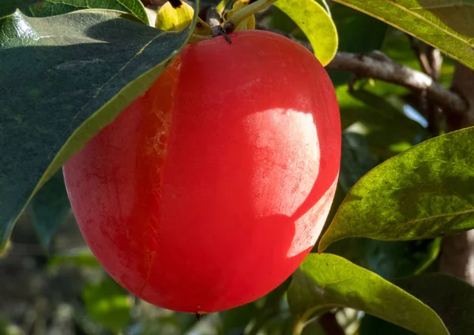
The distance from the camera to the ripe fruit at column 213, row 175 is 26.5 centimetres.
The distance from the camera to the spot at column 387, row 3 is 28.4 centimetres.
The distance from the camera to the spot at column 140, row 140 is 26.9 centimetres.
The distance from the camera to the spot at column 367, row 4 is 28.5 centimetres.
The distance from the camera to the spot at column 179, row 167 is 26.6 centimetres.
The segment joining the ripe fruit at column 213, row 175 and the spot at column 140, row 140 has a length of 2.2 centimetres.
